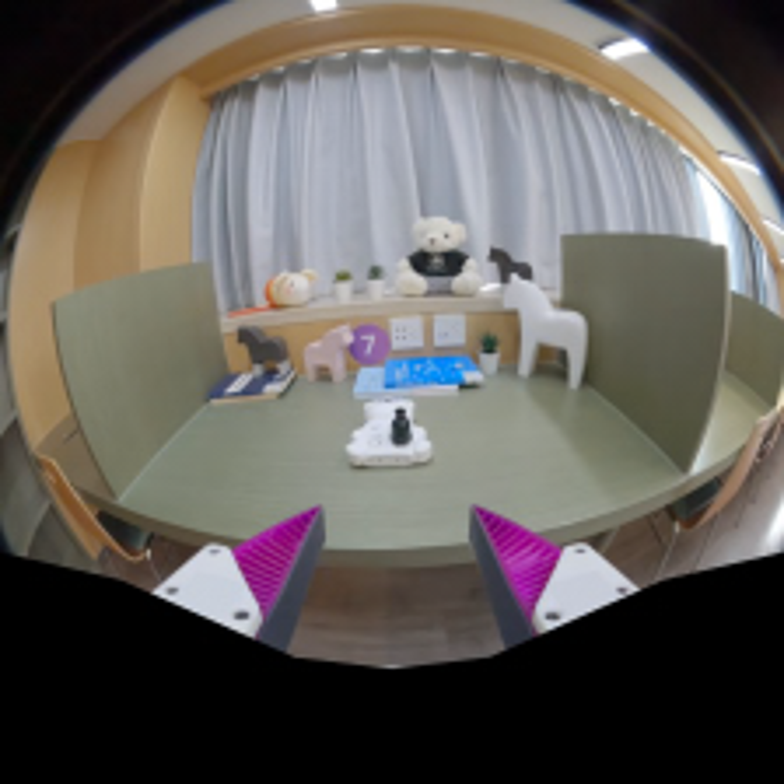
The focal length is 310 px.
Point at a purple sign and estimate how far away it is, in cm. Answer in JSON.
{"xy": [369, 348], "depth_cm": 84.5}
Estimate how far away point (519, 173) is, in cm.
96.8
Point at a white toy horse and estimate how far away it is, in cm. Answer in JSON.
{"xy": [551, 334], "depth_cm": 66.9}
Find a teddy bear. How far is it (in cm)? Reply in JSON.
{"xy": [439, 253], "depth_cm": 81.3}
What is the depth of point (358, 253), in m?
1.187
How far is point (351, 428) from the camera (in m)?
0.588
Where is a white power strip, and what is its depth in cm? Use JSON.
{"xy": [390, 442], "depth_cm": 47.6}
